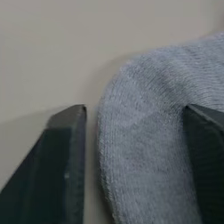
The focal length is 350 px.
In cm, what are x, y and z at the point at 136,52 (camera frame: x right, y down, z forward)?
(0.8, -2.1, 12.1)

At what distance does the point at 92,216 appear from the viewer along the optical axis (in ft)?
0.294

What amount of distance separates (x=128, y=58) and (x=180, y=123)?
32 mm

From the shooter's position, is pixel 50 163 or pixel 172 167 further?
pixel 172 167

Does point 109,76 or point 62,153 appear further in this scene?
point 109,76

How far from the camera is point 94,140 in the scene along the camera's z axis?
98 mm

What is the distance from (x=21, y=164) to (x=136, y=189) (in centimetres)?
3.2

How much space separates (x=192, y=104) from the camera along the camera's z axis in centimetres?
9.9

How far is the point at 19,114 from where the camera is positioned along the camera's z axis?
3.93 inches

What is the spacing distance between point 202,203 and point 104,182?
0.024 meters

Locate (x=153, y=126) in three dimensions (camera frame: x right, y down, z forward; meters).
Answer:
(0.011, 0.004, 0.098)

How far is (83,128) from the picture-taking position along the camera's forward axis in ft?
0.294

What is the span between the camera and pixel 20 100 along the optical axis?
103 mm

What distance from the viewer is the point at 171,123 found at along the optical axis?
100 millimetres

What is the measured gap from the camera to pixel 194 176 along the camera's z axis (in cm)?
8.7

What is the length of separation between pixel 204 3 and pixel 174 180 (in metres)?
0.081

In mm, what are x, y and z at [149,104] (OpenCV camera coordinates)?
(11, -2, 100)

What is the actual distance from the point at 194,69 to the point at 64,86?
0.131 ft

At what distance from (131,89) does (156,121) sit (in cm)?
1.1

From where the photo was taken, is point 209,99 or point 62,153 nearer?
point 62,153

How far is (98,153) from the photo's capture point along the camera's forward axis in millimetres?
94
